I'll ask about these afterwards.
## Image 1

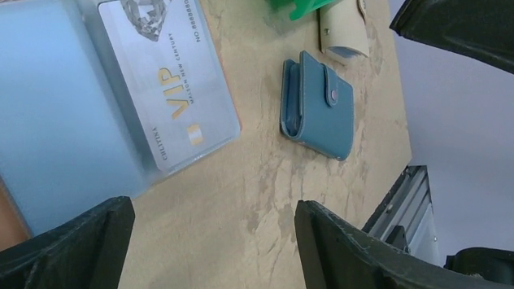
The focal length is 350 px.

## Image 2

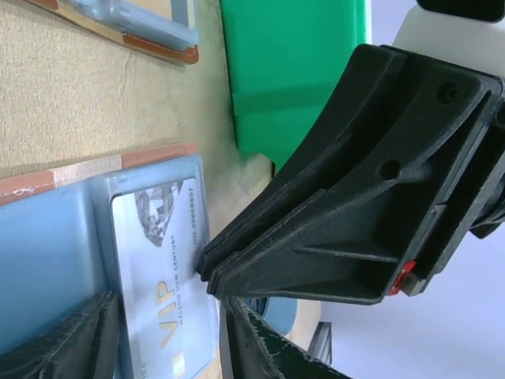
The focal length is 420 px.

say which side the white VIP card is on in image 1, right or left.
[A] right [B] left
B
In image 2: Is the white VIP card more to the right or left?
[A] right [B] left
B
